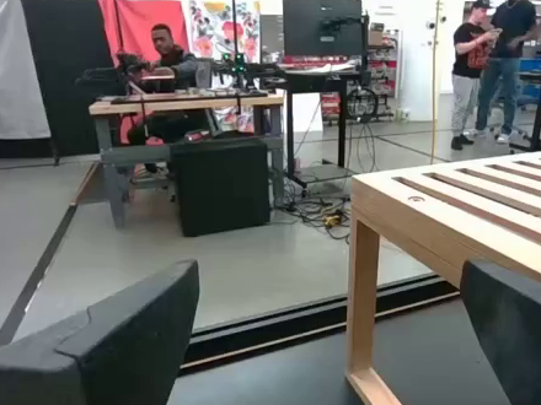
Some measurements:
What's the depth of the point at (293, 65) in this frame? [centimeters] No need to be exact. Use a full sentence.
Measured from the camera, the point at (293, 65) is 317 centimeters away.

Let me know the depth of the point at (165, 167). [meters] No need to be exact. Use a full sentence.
The range from the camera to the point at (165, 167) is 3.22 meters.

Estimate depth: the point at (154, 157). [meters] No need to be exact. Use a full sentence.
The point at (154, 157) sits 2.73 meters from the camera.

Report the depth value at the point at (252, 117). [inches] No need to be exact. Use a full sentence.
The estimated depth of the point at (252, 117) from the camera is 137 inches.

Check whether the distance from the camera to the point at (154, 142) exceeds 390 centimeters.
No.

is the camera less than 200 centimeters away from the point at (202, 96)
No.

